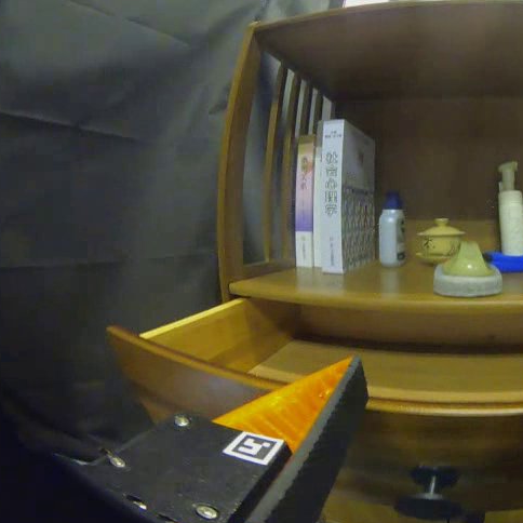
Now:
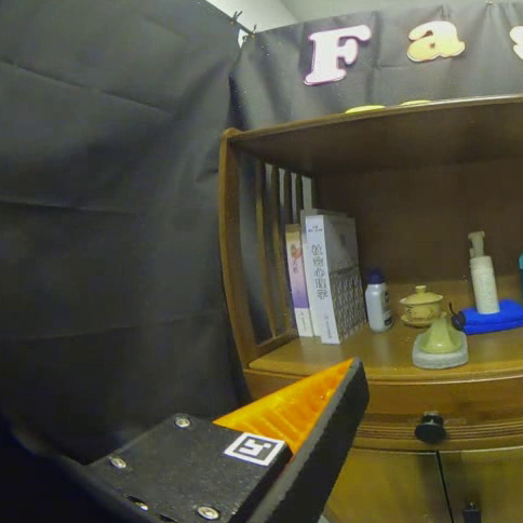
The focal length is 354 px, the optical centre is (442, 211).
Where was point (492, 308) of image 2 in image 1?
[519, 249]
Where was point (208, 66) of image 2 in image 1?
[235, 8]
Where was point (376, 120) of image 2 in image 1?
[413, 13]
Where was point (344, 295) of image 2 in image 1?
[354, 218]
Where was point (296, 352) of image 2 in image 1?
[290, 280]
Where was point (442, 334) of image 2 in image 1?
[473, 254]
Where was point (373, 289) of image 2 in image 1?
[388, 214]
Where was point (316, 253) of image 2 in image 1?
[330, 162]
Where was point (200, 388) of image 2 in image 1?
hidden
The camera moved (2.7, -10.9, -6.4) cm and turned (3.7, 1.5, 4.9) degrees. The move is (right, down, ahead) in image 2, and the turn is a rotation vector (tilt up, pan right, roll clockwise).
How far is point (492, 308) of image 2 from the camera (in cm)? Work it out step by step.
In image 1: (519, 249)
Lens distortion: too large to triangulate
Depth by eye: about 63.2 cm
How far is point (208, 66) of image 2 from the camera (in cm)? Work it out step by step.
In image 1: (235, 8)
Lens distortion: too large to triangulate
Depth by eye: about 105.8 cm
